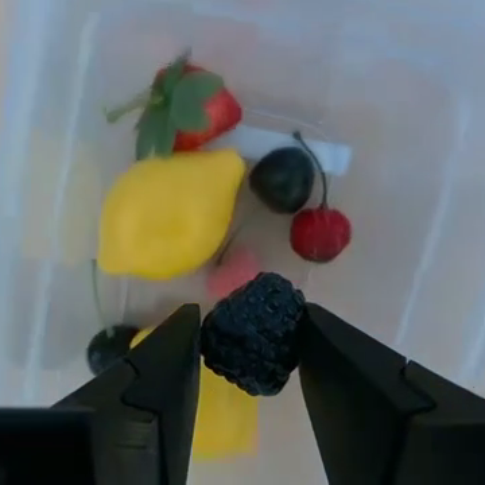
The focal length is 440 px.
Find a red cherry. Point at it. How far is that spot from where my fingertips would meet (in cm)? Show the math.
Where the fingertips would meet: at (237, 322), depth ≈ 11.0 cm
Red cherry: at (318, 233), depth ≈ 16.1 cm
Ahead = object depth − fingertip depth = 16.1 − 11.0 = 5.1 cm
Right of the fingertips ≈ 3.5 cm
Down from the fingertips ≈ -2.4 cm
Total distance = √(ahead² + right² + down²) = √(5.1² + 3.5² + (-2.4)²) = 6.6 cm
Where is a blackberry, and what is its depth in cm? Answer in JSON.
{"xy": [253, 334], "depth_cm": 9.6}
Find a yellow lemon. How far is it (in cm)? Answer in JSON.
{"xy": [165, 212], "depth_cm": 13.6}
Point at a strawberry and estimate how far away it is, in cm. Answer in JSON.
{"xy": [189, 105], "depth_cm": 14.4}
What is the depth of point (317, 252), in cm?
16.3
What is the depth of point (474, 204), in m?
0.181
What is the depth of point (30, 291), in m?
0.190
